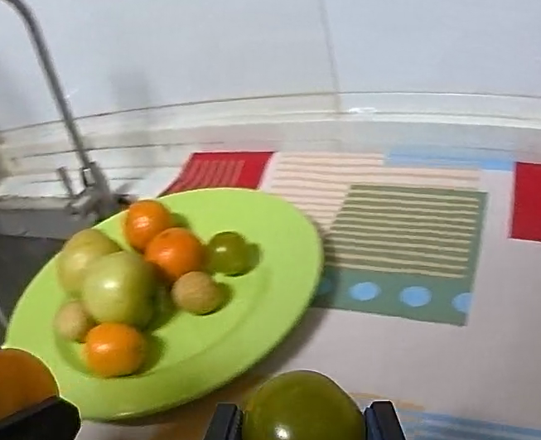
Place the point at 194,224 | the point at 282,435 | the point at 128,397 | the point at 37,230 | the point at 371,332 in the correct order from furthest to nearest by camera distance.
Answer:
the point at 37,230
the point at 194,224
the point at 371,332
the point at 128,397
the point at 282,435

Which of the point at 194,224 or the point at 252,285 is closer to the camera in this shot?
the point at 252,285

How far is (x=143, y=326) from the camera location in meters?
0.30

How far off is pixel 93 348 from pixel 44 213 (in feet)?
1.10

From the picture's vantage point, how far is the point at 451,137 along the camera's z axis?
385 millimetres

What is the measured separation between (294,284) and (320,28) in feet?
0.73

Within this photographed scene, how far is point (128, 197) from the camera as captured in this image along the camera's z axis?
1.639ft

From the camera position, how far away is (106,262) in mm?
299

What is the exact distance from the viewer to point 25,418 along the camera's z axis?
13.0cm

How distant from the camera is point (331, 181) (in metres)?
0.41

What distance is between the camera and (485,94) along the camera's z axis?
0.37 m

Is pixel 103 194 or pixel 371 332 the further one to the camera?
pixel 103 194

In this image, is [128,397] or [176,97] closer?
[128,397]

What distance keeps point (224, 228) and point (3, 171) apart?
462mm

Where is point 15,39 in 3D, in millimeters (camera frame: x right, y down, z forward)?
(-309, -225, 538)

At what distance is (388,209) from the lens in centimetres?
36.7

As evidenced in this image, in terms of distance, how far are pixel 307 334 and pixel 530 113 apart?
24.7 cm

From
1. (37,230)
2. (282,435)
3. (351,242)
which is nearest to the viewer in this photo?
(282,435)

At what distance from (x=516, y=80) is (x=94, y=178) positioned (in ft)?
1.24

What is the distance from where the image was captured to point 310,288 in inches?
11.18

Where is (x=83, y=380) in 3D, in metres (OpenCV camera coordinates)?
(-0.110, 0.091, 0.273)

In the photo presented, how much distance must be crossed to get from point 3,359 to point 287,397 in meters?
0.11

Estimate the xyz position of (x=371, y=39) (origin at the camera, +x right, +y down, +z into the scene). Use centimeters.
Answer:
(7.8, -14.5, 38.5)
